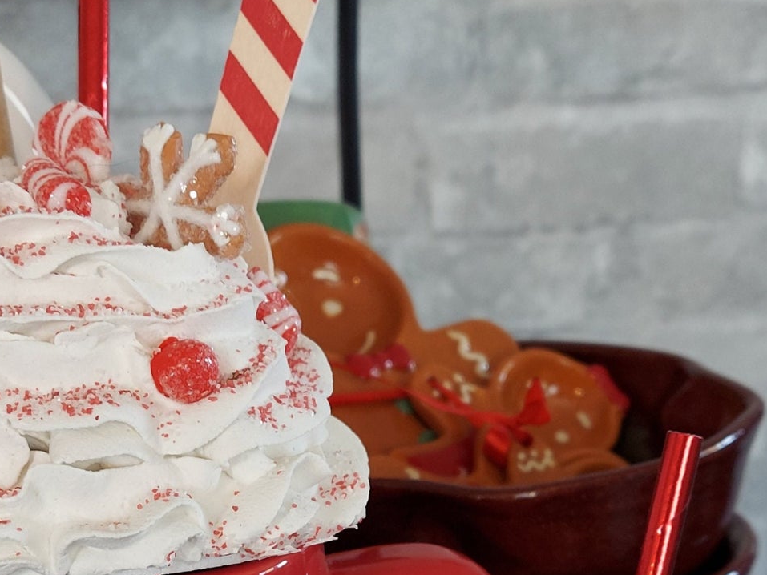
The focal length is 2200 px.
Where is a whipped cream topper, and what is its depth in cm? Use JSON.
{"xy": [41, 394], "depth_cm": 37.3}
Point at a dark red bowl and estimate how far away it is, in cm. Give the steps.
Pixel: (587, 512)
Edges: (340, 544), (761, 412)
Size in the image = √((761 - 340)² + (544 - 412)²) = 441 px
Physical size ≈ 9.4 cm
Depth = focal length · physical size / size in the image = 2200 · 9.4 / 441 = 46.9 cm
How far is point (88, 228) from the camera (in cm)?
38.1
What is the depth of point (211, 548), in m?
0.38
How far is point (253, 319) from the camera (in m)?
0.39
